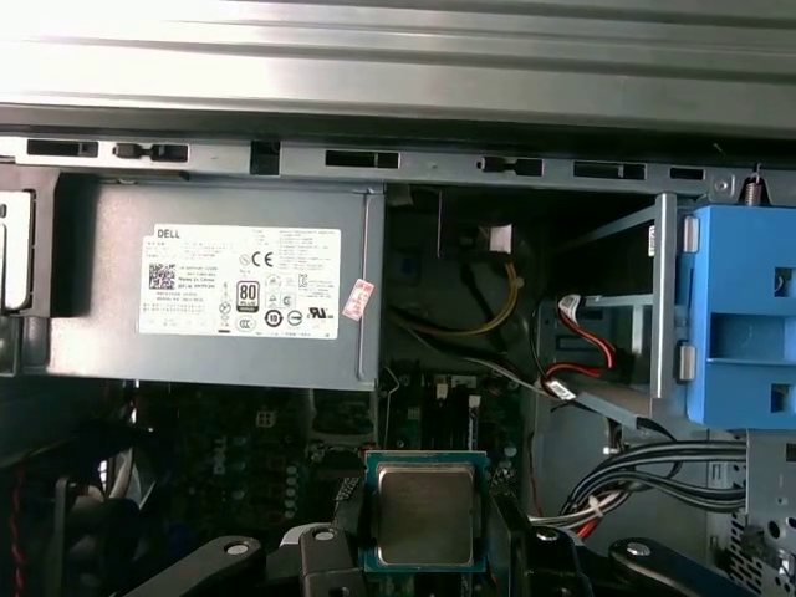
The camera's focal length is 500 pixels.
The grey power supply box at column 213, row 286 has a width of 3.1 in.
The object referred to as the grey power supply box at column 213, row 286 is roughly 4.7 in long.
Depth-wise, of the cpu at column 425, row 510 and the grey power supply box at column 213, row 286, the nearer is the cpu.
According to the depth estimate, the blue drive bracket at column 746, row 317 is 7.2 in from the camera.
